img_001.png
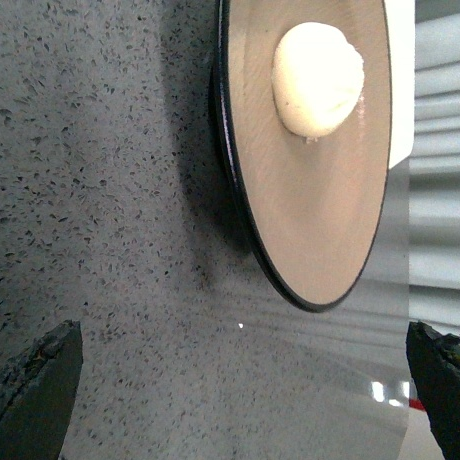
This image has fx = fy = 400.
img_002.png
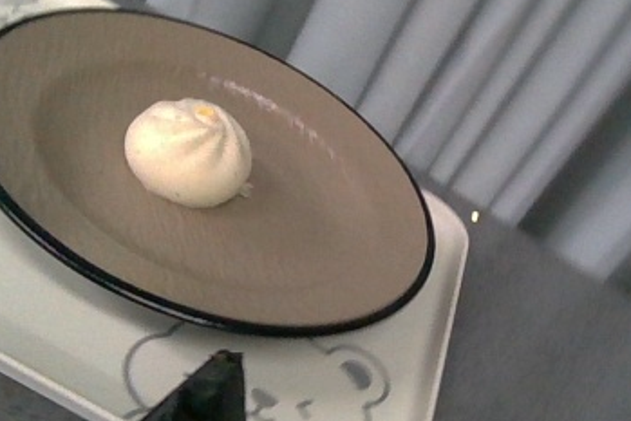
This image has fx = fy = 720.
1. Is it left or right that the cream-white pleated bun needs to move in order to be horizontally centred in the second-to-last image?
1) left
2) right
1
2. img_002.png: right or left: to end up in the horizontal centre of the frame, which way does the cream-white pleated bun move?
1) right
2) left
1
